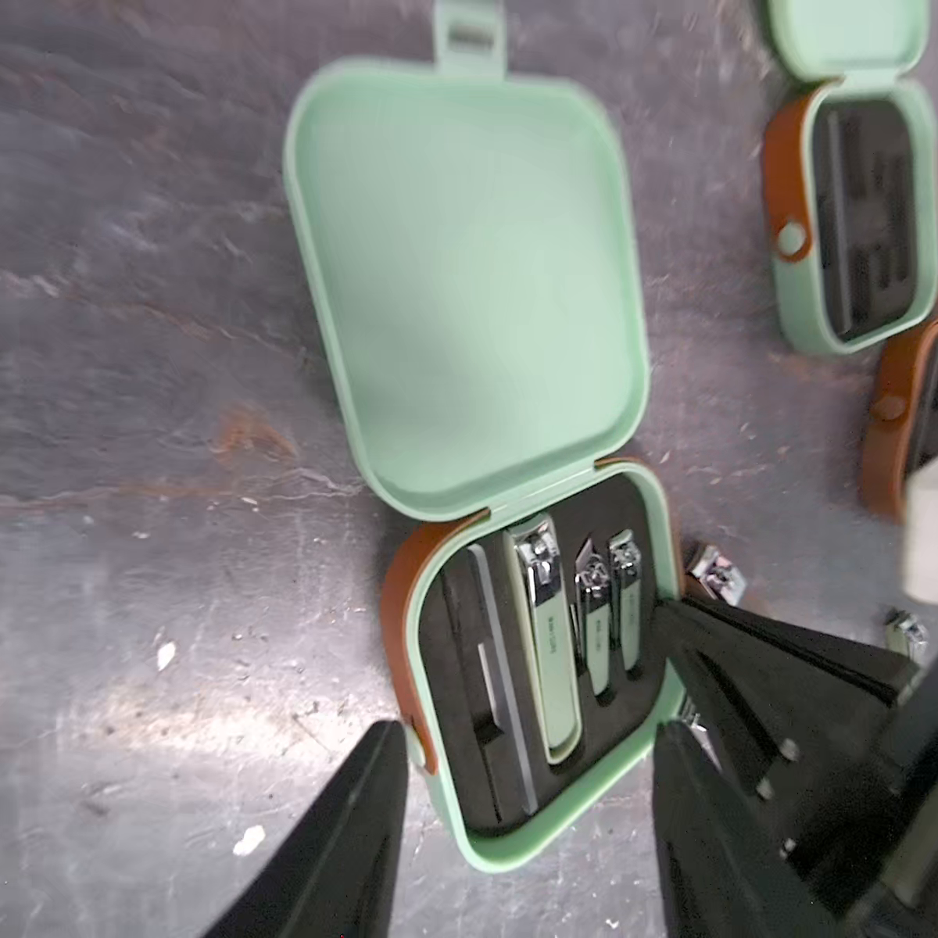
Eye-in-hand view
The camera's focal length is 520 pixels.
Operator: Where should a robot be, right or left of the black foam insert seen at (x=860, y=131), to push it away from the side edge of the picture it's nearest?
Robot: Right.
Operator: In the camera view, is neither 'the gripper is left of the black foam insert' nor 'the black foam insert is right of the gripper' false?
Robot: Yes.
